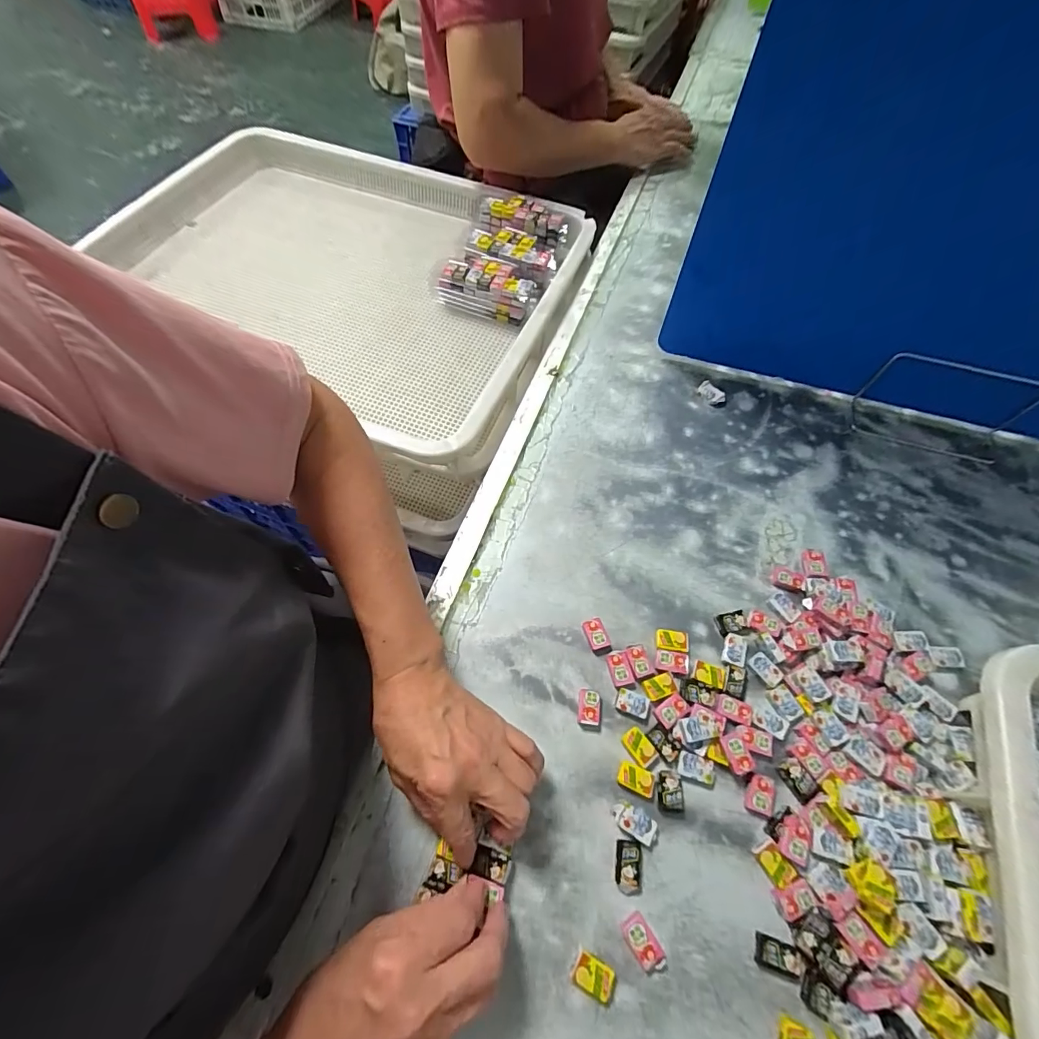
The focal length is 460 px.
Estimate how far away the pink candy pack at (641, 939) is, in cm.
30.7
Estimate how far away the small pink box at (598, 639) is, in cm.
39.8
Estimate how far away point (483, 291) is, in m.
0.579
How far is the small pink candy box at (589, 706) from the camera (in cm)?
37.4
